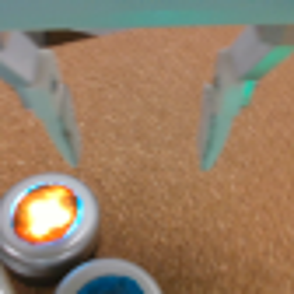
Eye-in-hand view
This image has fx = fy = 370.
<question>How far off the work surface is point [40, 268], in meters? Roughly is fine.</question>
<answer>0.03 m</answer>
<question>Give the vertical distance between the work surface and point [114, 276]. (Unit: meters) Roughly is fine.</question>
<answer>0.04 m</answer>
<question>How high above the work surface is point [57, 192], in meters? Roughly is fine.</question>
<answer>0.04 m</answer>
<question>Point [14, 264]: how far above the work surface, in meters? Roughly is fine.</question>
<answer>0.03 m</answer>
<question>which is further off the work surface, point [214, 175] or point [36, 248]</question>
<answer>Point [36, 248]</answer>
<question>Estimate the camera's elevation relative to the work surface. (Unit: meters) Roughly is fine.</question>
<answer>0.25 m</answer>
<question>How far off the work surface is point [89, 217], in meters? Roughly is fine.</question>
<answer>0.04 m</answer>
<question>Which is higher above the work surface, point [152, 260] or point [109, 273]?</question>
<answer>Point [109, 273]</answer>
